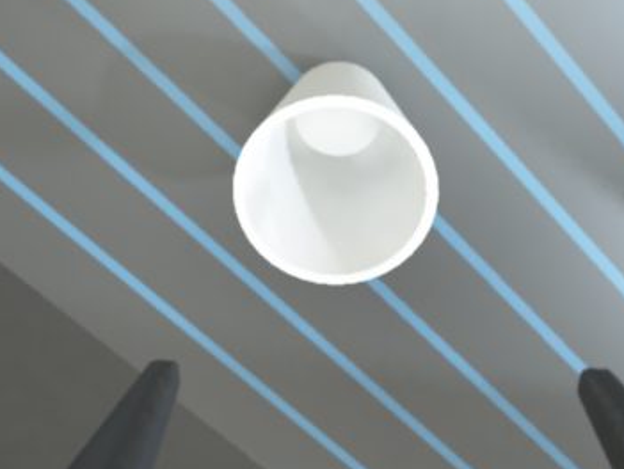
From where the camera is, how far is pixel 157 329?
1.245ft

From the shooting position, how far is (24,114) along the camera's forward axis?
327 millimetres

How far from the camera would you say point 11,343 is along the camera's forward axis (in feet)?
4.654

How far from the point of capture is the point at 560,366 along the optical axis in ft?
1.241

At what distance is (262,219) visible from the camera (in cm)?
24.2

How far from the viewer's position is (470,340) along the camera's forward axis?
373 millimetres

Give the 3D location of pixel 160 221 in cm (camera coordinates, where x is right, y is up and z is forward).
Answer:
(-7.9, 0.7, 34.9)

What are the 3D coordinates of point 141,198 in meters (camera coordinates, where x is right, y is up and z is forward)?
(-0.087, 0.019, 0.344)

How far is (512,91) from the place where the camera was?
0.310m

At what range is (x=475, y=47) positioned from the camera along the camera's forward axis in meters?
0.301

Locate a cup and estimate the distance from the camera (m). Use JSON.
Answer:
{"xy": [336, 180], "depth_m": 0.302}
